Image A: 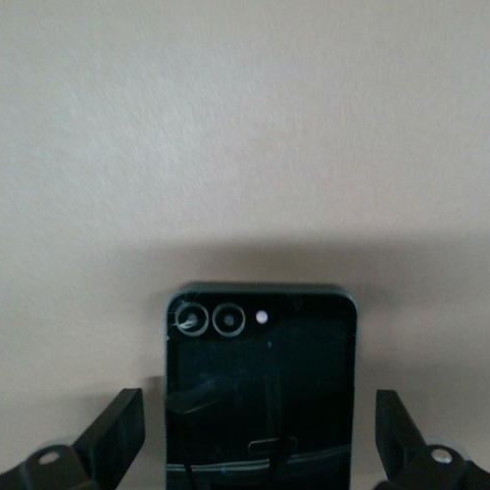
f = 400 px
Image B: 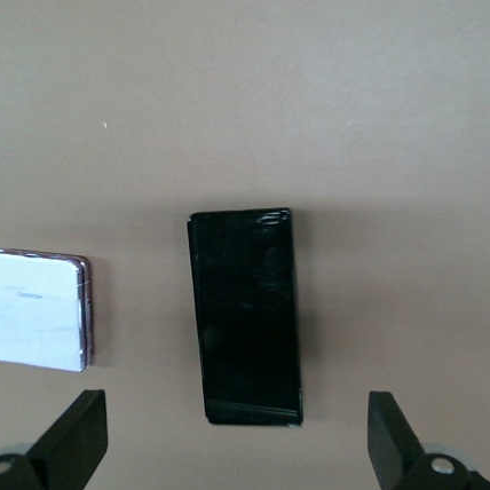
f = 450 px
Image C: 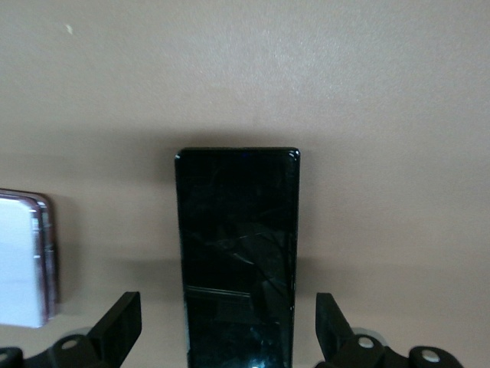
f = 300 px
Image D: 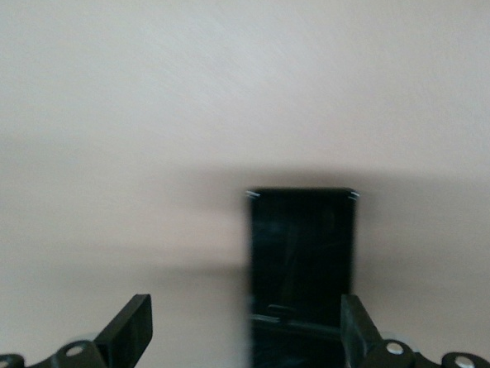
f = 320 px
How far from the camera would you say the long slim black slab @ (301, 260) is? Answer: 19.8 centimetres.
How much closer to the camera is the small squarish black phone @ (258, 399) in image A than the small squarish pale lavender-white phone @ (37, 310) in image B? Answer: 17.8 centimetres.
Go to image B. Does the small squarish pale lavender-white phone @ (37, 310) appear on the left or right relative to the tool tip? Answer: Left.
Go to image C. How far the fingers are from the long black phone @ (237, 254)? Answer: 2.5 centimetres.
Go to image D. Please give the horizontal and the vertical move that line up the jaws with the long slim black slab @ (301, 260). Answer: 3.1 centimetres right; 1.0 centimetres up.
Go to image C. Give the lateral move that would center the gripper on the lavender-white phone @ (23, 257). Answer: 12.2 centimetres left.
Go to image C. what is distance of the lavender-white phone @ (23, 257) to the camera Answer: 17.5 centimetres.
